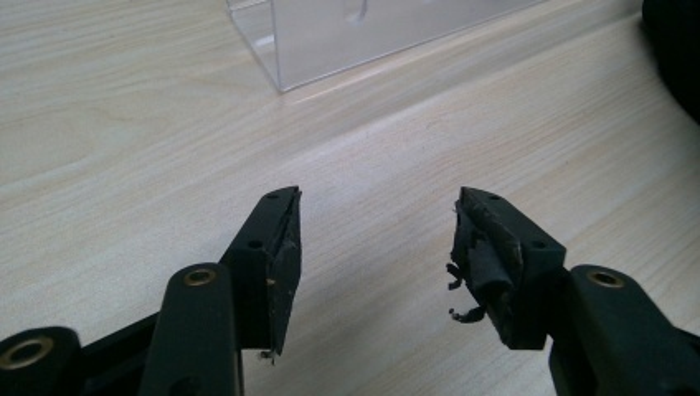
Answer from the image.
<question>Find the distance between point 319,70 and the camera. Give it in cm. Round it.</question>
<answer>Maybe 17 cm.</answer>
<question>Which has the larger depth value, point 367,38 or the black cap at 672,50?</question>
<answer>That's the black cap at 672,50.</answer>
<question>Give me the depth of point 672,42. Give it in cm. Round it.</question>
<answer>About 21 cm.</answer>
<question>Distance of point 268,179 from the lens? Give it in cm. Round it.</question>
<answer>Approximately 15 cm.</answer>
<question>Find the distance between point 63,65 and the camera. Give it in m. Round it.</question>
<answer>I'd estimate 0.17 m.</answer>
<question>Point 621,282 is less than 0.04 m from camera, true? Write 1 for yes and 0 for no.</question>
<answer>0</answer>
